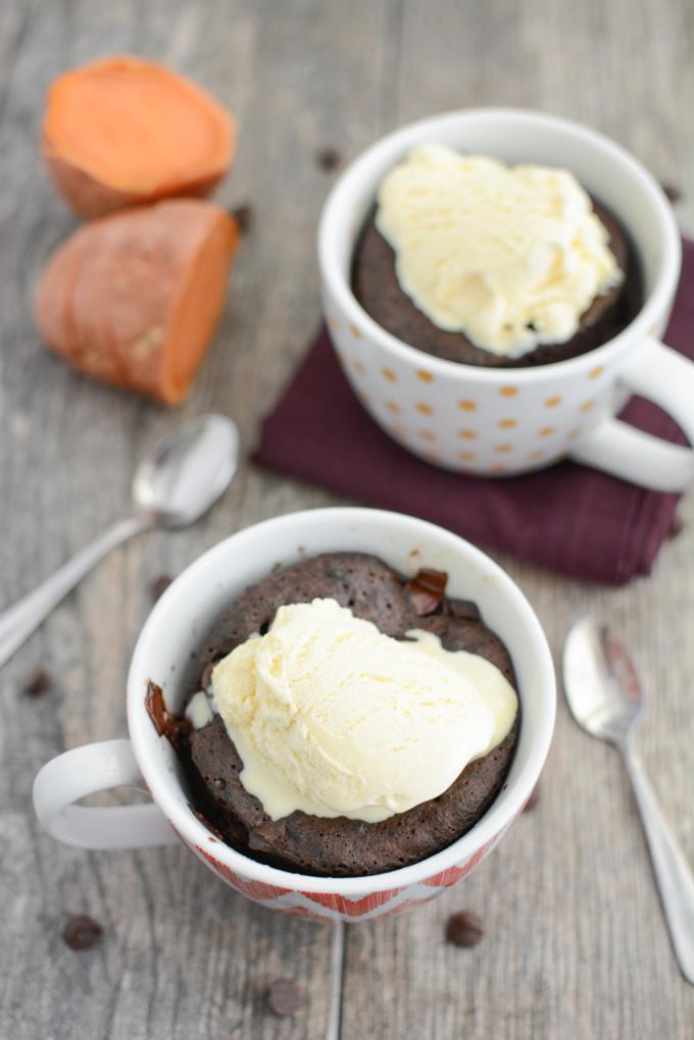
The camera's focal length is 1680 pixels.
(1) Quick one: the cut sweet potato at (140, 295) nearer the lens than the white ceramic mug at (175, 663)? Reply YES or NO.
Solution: NO
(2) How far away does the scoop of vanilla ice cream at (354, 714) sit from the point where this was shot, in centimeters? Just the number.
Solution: 39.6
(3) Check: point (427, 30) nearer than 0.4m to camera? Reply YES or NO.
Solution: NO
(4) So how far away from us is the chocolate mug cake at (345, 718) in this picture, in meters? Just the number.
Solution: 0.396
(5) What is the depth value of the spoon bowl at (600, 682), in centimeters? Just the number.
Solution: 49.1
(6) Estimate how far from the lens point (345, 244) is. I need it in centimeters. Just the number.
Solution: 52.1
